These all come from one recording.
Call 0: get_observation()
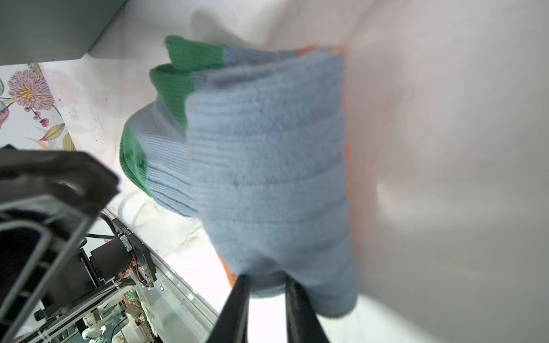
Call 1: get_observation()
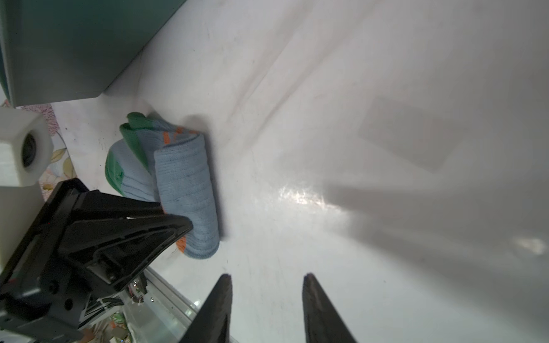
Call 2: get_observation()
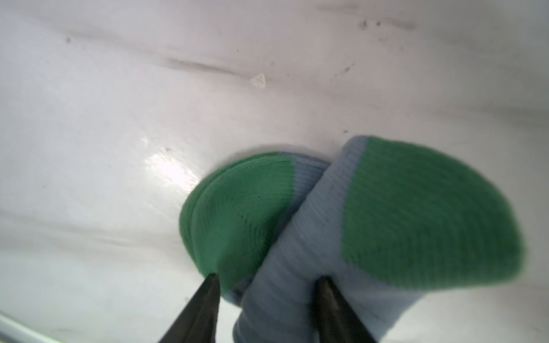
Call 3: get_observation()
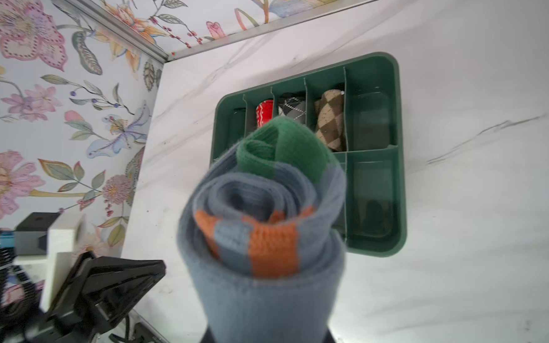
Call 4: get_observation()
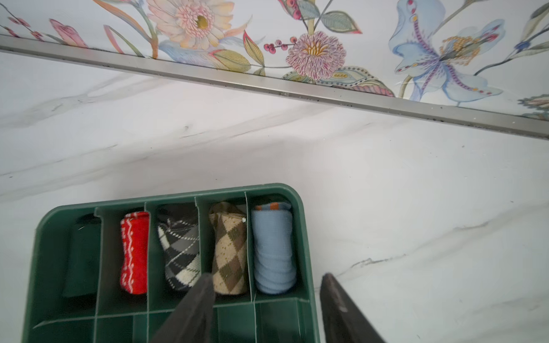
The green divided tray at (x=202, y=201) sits 9.8in from the camera.
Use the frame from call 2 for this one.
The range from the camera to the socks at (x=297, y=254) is 3.4in.
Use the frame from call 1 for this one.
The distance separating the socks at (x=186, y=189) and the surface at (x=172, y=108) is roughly 2.8in.
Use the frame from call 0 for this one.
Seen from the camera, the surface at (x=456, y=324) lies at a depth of 2.9in.
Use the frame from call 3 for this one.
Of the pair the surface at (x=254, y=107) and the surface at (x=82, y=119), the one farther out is the surface at (x=82, y=119).
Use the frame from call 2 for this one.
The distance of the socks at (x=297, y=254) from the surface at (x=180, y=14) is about 4.1in.
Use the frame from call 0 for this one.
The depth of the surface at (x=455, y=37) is 1.9in.
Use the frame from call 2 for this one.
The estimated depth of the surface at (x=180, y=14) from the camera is 3.3in.
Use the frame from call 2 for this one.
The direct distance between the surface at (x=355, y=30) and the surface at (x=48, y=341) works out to 8.7in.
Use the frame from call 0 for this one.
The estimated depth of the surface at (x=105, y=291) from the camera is 15.2in.
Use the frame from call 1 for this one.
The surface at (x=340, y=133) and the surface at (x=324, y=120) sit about 0.4in from each other.
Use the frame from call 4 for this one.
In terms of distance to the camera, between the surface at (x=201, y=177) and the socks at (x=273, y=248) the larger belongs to the surface at (x=201, y=177).
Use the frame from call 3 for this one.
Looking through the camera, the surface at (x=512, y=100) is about 10.6in away.
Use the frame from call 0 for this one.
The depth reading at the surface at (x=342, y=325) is 4.3in.
